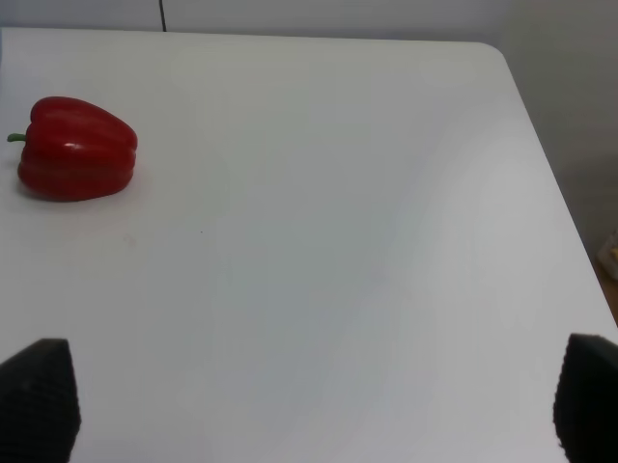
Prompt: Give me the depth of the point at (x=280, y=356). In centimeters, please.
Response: 41.7 centimeters.

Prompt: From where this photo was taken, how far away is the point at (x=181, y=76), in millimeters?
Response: 619 millimeters.

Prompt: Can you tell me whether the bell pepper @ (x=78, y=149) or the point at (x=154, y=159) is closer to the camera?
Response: The bell pepper @ (x=78, y=149).

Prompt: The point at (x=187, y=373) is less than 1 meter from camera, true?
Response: Yep.

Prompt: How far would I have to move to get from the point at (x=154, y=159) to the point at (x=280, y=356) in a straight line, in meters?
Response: 0.232 meters.

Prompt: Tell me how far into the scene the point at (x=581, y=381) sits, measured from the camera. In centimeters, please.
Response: 11.3 centimeters.

